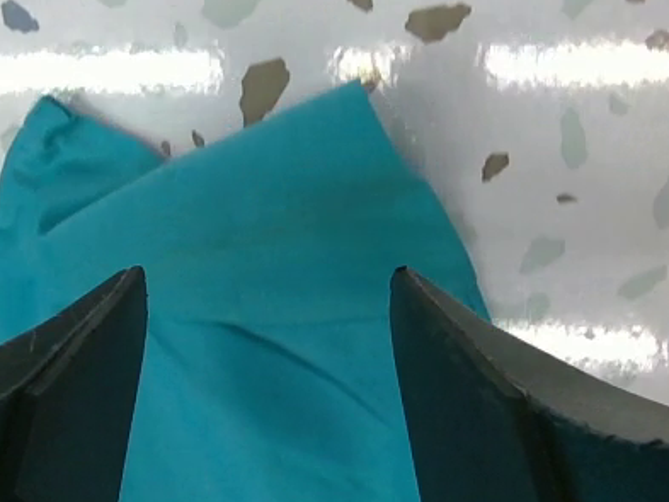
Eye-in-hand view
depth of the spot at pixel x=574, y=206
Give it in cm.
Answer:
21.1 centimeters
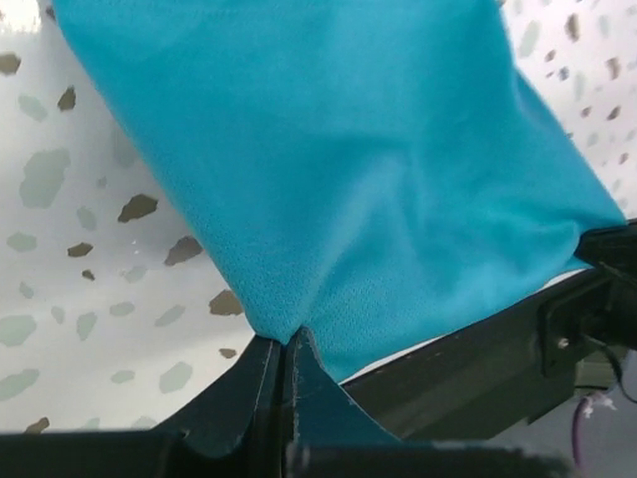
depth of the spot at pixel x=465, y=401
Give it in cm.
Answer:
37.5 centimeters
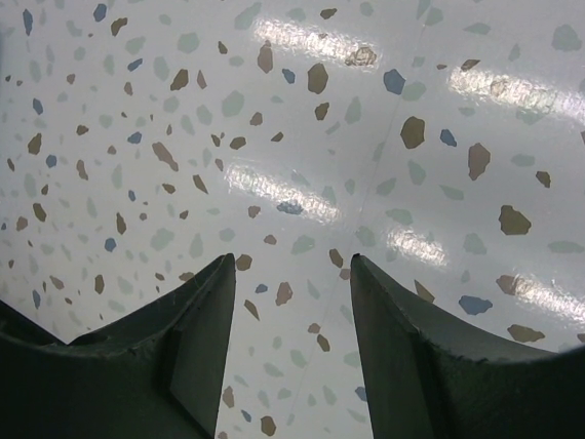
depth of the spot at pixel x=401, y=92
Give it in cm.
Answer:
24.1 centimeters
